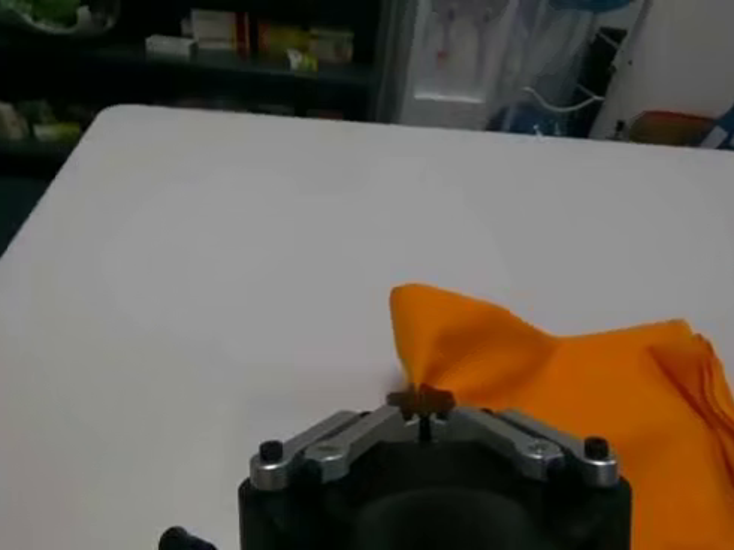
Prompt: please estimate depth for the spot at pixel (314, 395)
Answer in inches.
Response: 11.9in, roughly.

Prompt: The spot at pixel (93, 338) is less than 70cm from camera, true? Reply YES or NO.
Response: YES

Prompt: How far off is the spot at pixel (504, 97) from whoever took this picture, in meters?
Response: Looks like 1.796m.

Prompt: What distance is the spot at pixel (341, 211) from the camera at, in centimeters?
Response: Roughly 45.1cm.

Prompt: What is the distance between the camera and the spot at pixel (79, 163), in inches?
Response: About 18.2in from the camera.

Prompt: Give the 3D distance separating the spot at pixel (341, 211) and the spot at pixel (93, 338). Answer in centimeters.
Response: I'd say 22.3cm.

